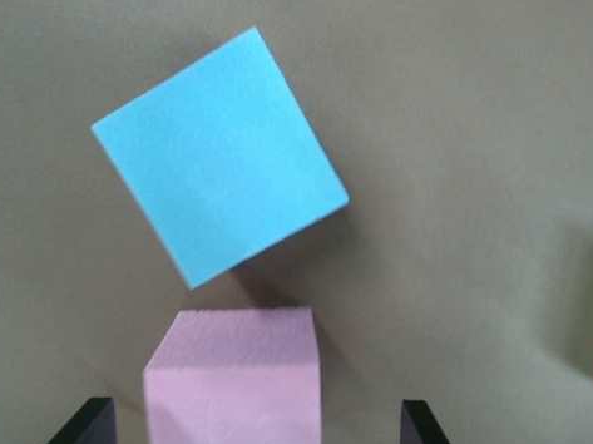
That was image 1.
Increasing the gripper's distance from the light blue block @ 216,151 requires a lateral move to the right.
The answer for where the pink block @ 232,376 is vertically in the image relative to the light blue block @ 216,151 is down.
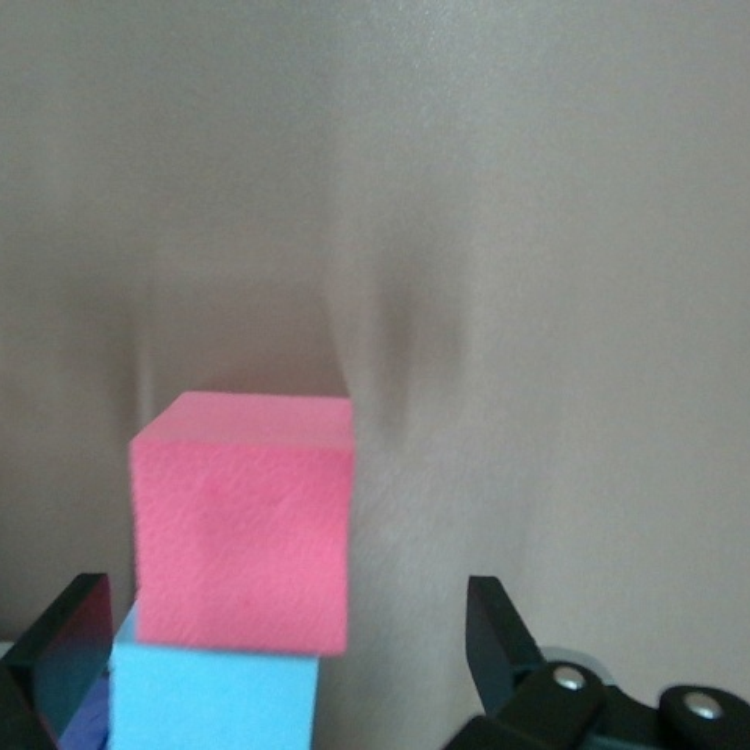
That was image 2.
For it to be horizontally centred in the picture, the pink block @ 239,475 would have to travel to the right.
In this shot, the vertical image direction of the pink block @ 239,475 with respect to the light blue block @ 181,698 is up.
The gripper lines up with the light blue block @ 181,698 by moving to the left.
